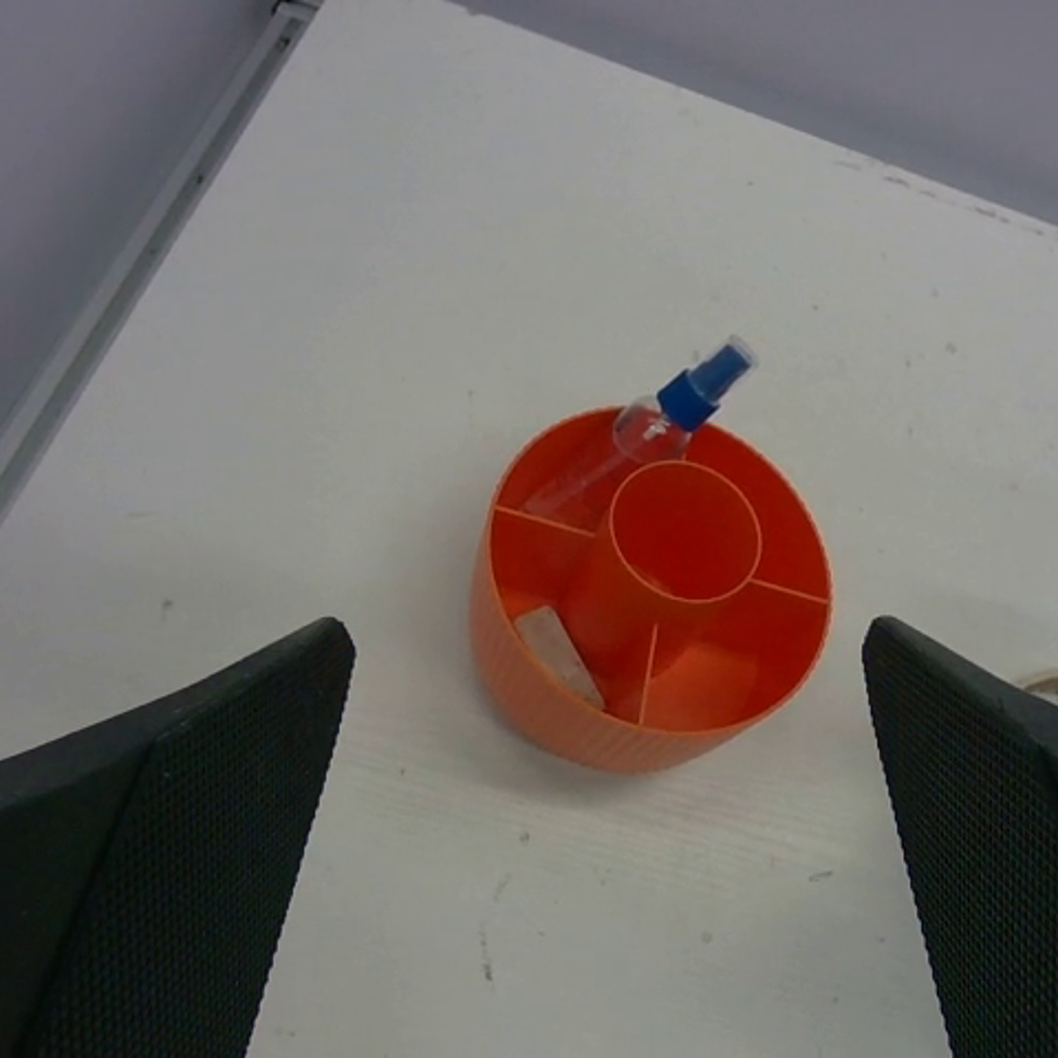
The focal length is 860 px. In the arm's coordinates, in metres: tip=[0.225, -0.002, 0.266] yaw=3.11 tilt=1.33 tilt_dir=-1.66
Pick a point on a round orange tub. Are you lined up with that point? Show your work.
Round orange tub: at (746, 644)
Spot straight below the gripper: (481, 861)
Gap right in the image ≈ 0.109 m
Gap up in the image ≈ 0.091 m
Image right, in the arm's axes = (cos(yaw), sin(yaw)) = (cos(3.11), sin(3.11)) = (-1.000, 0.032)
Image up, in the arm's axes = (-sin(yaw), cos(yaw)) = (-0.032, -1.000)
Move = gap right × image right + gap up × image up = 0.109 × (-1.000, 0.032) + 0.091 × (-0.032, -1.000) = (-0.112, -0.088) m
New position = tip + move = (0.225, -0.002) + (-0.112, -0.088) = (0.113, -0.090) m
Length of the move = √((-0.112)² + (-0.088)²) = 0.142 m
Lined up (within 0.02 m)? 0.142 ≥ 0.02, so no
